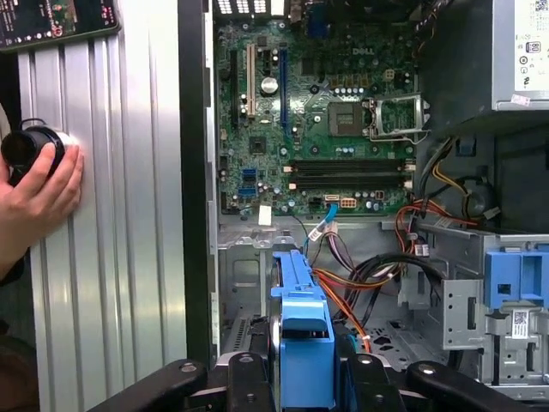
Which of the disk at (300,322) and point (328,33) is at the greater distance from the camera? Reply in plain English. That would be point (328,33).
I want to know how far point (367,154) is from the camera. Reply in plain English. Approximately 42.7 cm.
distance from camera to point (412,32)? Reply in plain English. 41.5 cm or so.
